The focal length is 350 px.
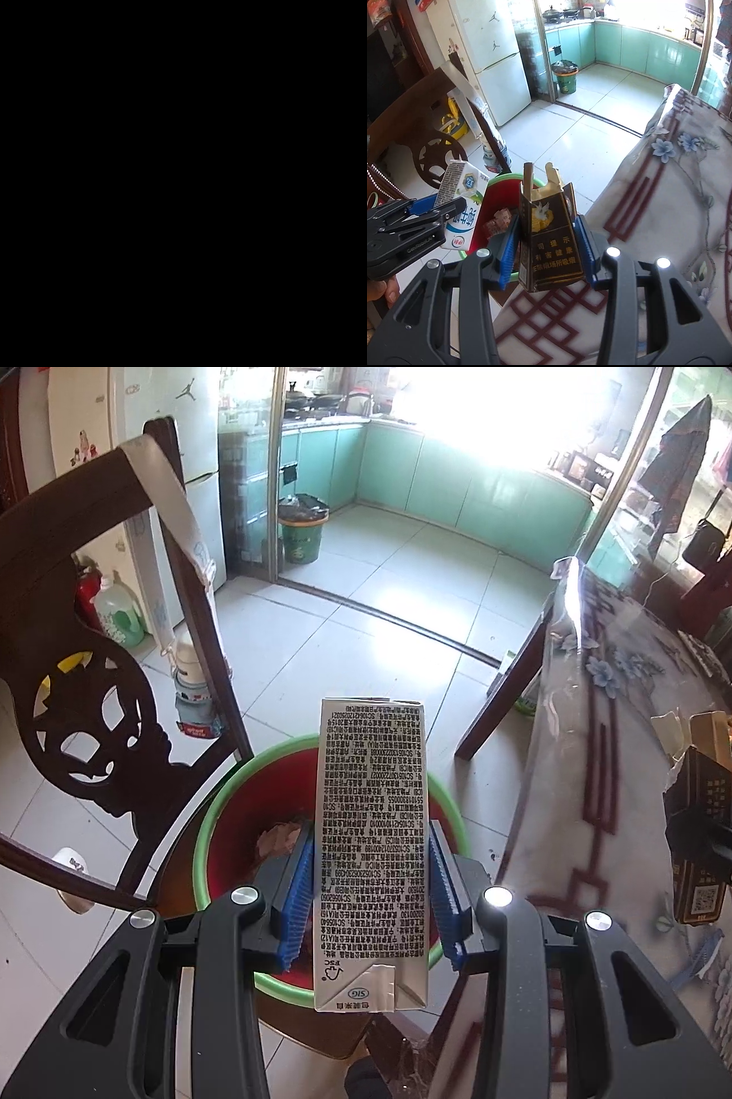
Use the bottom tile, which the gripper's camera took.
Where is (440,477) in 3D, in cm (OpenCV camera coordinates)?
(52.4, -186.6, 196.7)

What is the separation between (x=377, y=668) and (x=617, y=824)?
1.155 metres

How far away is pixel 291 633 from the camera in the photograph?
138.4 cm

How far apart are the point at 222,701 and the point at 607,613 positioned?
0.632 metres

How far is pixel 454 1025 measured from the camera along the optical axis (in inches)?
6.55

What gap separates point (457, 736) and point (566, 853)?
3.292 feet

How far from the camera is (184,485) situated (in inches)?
9.71

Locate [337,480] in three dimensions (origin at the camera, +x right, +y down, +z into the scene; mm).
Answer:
(-205, -1801, 1972)

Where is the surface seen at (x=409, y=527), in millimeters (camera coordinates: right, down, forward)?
(301, -1495, 2187)

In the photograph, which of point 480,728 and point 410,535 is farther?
point 410,535

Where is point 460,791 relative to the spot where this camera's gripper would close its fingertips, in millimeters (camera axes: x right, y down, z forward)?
(302, 148, 954)

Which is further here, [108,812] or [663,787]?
[108,812]

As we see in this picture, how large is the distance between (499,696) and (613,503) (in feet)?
2.599

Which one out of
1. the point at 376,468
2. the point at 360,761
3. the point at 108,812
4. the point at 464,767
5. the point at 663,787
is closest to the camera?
the point at 360,761

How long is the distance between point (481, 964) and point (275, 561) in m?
1.786

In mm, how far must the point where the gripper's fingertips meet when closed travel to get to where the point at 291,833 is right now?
239

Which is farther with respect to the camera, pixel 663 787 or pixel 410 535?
pixel 410 535

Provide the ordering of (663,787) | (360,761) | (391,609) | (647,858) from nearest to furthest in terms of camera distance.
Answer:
(360,761) < (647,858) < (663,787) < (391,609)

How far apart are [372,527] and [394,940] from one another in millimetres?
2511

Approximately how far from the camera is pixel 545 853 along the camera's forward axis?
227mm

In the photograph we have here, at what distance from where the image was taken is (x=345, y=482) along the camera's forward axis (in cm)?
207.5

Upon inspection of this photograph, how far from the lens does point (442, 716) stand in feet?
4.077

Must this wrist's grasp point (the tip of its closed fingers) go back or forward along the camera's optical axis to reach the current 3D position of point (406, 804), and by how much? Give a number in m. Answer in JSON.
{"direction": "back", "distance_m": 0.019}

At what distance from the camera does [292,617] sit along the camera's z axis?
1.445m

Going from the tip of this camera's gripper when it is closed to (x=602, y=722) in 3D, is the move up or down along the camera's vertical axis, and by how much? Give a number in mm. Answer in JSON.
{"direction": "up", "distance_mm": 53}

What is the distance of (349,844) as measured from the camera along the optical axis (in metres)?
0.105

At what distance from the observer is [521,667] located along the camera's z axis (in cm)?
77.8
